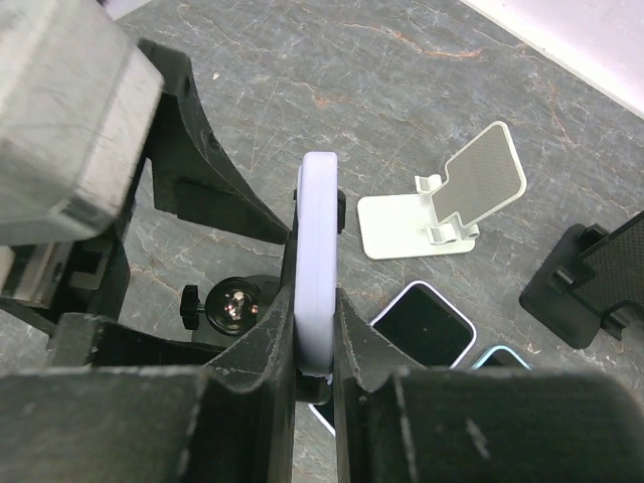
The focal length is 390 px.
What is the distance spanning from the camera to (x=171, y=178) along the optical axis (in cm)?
18.3

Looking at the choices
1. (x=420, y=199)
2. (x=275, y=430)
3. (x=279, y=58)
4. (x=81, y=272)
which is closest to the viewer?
(x=275, y=430)

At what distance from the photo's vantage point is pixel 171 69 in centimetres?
13.7

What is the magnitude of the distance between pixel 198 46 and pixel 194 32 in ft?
0.082

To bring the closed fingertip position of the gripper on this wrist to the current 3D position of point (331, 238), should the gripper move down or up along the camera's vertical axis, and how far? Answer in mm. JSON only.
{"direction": "up", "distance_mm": 22}

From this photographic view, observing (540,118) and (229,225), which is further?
(540,118)

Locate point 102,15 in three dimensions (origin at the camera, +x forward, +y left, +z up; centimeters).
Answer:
(7.3, 4.1, 4.2)

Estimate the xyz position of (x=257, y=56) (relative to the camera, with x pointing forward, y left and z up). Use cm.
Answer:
(46.7, 7.5, 22.1)

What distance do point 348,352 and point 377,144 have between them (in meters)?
0.370

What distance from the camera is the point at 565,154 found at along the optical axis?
1.442 ft

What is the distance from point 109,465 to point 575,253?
44.1 cm

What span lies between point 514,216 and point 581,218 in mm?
73

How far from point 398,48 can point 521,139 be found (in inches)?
7.27

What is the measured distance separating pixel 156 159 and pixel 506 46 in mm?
500

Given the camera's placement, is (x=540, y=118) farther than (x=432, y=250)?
Yes

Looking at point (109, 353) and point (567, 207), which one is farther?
point (567, 207)

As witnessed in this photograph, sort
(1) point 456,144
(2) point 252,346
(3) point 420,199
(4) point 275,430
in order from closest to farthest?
(4) point 275,430, (2) point 252,346, (3) point 420,199, (1) point 456,144

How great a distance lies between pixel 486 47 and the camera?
19.54 inches

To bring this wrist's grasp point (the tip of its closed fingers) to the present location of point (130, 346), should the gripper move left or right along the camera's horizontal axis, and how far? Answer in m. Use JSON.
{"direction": "left", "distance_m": 0.056}

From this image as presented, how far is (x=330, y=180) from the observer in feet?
0.419

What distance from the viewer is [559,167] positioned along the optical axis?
0.432m

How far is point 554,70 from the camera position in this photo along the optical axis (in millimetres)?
488

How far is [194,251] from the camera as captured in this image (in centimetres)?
36.9

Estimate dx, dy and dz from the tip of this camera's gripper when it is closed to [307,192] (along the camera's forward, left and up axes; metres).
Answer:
(-0.023, 0.002, 0.037)

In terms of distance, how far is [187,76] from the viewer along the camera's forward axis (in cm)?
14.5

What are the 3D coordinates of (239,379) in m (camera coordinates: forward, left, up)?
(0.071, 0.014, -0.025)

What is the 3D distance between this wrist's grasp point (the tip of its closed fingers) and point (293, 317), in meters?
0.035
